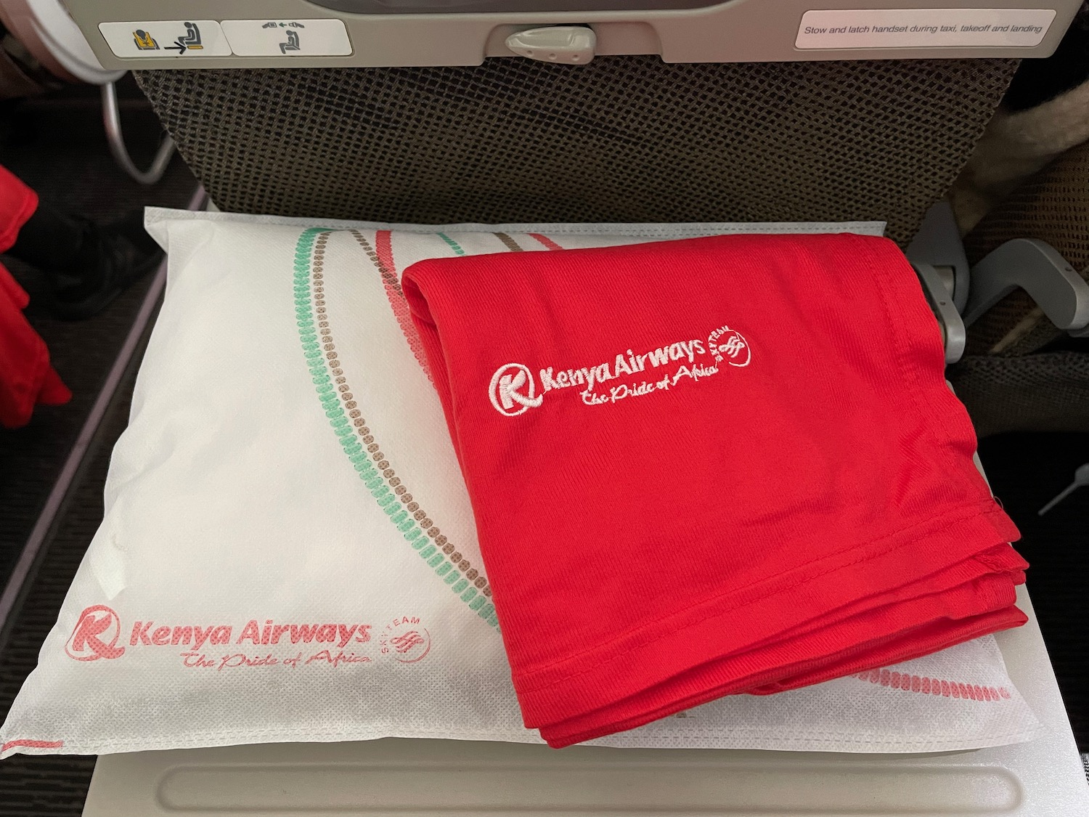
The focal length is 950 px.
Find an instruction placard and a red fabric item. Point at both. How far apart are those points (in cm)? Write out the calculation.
Instruction placard: pixel (925, 26), depth ≈ 41.5 cm
Red fabric item: pixel (708, 470), depth ≈ 41.1 cm
Difference in the image plane ≈ 21.5 cm
Depth difference = 41.5 - 41.1 = 0.4 cm
Straight-line distance = √(difference in the image plane² + depth difference²) = √(21.5² + 0.4²) = 21.5 cm
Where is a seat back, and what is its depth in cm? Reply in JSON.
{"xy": [581, 141], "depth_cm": 48.5}
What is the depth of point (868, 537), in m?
0.412
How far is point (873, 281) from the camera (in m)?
0.461
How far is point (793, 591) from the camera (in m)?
0.398
